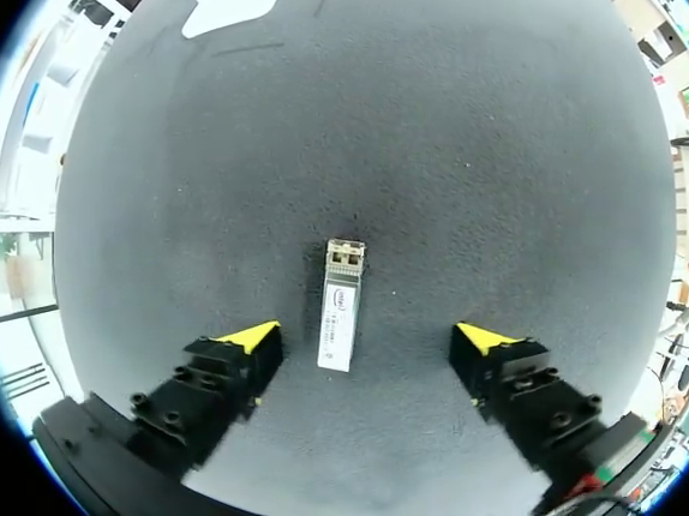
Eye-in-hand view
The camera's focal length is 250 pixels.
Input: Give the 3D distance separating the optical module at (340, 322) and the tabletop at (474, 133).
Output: Roughly 102 millimetres in a straight line.
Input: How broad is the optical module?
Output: Roughly 14 millimetres.
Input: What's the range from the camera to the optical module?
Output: Maybe 97 millimetres.
